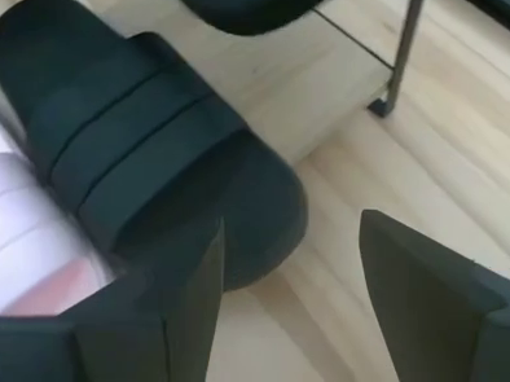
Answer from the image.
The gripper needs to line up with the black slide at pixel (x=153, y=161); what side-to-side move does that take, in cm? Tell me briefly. 6.0 cm left, approximately.
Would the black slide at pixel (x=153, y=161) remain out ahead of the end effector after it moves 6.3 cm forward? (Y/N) Y
